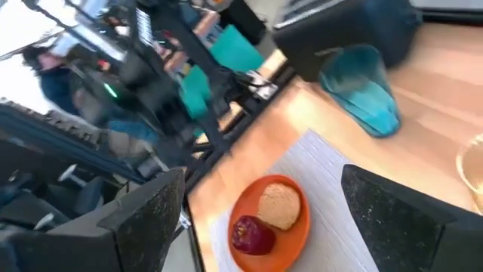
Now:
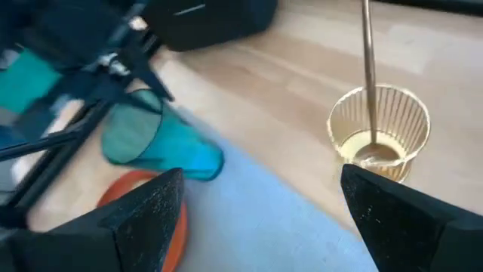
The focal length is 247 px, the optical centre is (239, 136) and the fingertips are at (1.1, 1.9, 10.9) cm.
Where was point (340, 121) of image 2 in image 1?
[476, 161]
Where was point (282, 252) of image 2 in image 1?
out of view
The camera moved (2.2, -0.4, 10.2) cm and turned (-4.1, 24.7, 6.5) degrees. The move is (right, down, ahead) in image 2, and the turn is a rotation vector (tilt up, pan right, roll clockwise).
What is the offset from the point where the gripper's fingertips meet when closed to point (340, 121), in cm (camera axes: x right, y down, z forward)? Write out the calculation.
In image 1: (476, 161)
Lens distortion: small, but the point shifts too little to triangulate reliably
Estimated depth ~ 25.8 cm
Right of the camera = (x - centre x) * depth / focal length = (340 - 239) * 25.8 / 247 = 10.5 cm
Down from the camera = (y - centre y) * depth / focal length = (121 - 136) * 25.8 / 247 = -1.6 cm
From the fingertips = (right, down, depth) - fingertips = (10.5, -1.6, 25.8) - (1.1, 1.9, 10.9) = (9.4, -3.5, 14.9) cm
If I closed now, would that point be between the fingertips? no
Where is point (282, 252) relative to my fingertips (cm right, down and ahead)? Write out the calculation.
In image 1: out of view, so can't triangulate
Estimated depth ~ 30.2 cm
Right of the camera = (x - centre x) * depth / focal length = (282 - 239) * 30.2 / 247 = 5.3 cm
Down from the camera = (y - centre y) * depth / focal length = (252 - 136) * 30.2 / 247 = 14.2 cm
From the fingertips = (right, down, depth) - fingertips = (5.3, 14.2, 30.2) - (1.1, 1.9, 10.9) = (4.2, 12.3, 19.3) cm
If I closed now, would that point be between the fingertips? no
